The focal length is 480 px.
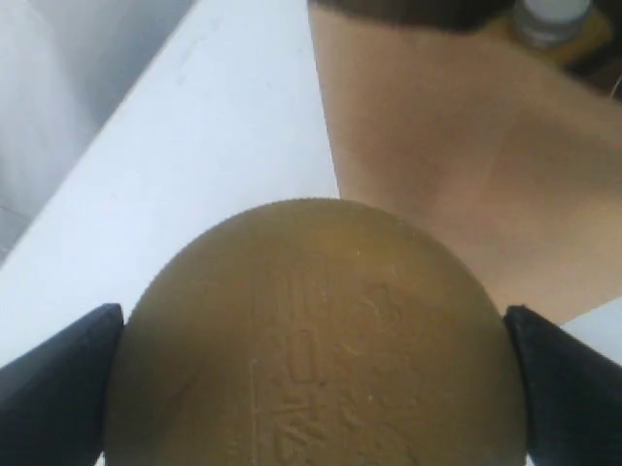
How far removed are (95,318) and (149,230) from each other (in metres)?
0.354

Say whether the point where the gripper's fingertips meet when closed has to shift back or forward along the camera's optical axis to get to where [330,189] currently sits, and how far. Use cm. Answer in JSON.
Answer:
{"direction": "forward", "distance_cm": 31.0}

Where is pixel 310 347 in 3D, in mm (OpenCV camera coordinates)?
(0, 23, 82)

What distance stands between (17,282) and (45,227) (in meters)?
0.055

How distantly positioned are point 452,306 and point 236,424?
0.044 metres

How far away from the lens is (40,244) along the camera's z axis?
45.4cm

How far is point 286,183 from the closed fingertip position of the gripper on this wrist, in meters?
0.328

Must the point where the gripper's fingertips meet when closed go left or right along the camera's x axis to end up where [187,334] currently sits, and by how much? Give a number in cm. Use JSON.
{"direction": "left", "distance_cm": 2.4}

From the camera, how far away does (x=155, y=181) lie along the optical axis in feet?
1.520

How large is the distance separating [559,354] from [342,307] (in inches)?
1.70

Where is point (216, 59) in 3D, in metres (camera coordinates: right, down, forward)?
(-0.099, -0.161, 0.510)

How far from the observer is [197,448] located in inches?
3.02

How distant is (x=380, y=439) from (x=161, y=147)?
1.453 feet

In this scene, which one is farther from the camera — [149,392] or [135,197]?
[135,197]

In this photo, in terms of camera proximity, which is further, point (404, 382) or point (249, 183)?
point (249, 183)

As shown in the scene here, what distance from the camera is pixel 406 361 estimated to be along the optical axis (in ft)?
0.271

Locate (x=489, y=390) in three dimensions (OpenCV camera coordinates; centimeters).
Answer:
(3.2, 3.2, 8.6)

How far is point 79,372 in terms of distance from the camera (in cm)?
9.4

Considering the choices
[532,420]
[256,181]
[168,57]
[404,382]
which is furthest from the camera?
[168,57]

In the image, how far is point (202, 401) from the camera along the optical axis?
8.0 centimetres

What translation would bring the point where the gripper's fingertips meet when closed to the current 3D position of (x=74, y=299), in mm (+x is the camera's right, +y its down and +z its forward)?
(-211, 46, 308)

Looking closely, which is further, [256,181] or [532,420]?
[256,181]

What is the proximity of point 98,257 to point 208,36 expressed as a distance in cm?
26.1

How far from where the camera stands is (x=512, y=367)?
0.097 metres

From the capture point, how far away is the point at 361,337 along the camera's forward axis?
8.3 centimetres

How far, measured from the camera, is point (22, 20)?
1.409ft

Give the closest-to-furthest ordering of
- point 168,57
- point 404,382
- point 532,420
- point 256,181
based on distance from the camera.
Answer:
point 404,382 → point 532,420 → point 256,181 → point 168,57
